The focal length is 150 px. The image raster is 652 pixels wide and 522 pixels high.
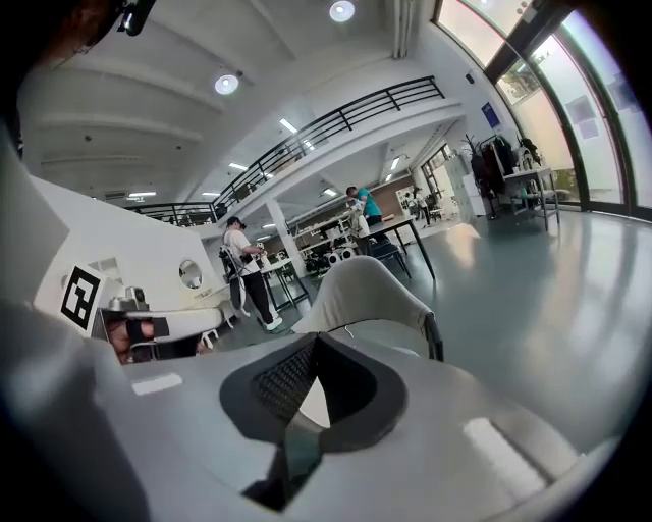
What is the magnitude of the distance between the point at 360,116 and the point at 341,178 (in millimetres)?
2207

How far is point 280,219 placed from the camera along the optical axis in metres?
4.014

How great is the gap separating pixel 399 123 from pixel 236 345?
5.031 meters

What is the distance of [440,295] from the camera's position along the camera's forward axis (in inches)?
48.21

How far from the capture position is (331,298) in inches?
25.11

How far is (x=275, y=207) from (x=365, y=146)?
269.2 cm

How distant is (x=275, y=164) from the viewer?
3.943 metres

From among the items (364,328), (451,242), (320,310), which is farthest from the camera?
(451,242)

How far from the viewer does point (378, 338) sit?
1.093 metres

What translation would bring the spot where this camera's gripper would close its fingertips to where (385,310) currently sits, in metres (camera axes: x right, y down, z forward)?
(0.236, 0.139, 0.422)

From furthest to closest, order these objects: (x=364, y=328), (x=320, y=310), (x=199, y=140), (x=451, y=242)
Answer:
(x=199, y=140), (x=451, y=242), (x=364, y=328), (x=320, y=310)

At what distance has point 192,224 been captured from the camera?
13.870 ft

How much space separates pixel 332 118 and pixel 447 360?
15.634 feet

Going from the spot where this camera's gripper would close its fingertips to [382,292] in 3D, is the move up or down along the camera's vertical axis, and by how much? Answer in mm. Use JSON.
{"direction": "down", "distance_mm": 69}

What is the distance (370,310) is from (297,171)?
3.816m

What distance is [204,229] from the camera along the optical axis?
4406mm

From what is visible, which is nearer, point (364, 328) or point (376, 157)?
point (364, 328)

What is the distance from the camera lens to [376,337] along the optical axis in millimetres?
1115

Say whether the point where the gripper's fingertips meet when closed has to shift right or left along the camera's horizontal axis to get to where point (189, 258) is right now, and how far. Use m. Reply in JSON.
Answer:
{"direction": "left", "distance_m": 2.600}

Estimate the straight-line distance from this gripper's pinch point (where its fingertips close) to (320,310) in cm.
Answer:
54.1

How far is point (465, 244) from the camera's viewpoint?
1907mm

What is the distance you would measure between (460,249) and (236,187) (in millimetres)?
5924

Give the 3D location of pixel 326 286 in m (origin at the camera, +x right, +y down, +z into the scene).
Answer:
(0.013, 0.122, 0.647)

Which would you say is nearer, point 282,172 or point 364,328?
point 364,328

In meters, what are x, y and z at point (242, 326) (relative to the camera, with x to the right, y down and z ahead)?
(-1.430, 1.222, 2.440)

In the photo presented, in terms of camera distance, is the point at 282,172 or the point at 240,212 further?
the point at 240,212

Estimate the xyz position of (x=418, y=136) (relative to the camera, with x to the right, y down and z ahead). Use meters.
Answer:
(2.661, -3.428, 3.249)
